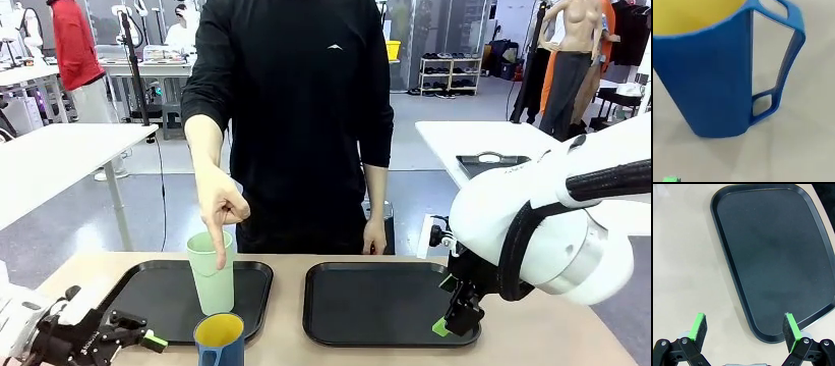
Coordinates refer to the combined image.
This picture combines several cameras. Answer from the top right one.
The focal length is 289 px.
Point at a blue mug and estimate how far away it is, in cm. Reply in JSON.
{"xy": [703, 65], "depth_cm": 16.1}
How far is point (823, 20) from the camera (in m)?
0.328
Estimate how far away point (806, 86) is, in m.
0.267
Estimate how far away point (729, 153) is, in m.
0.231
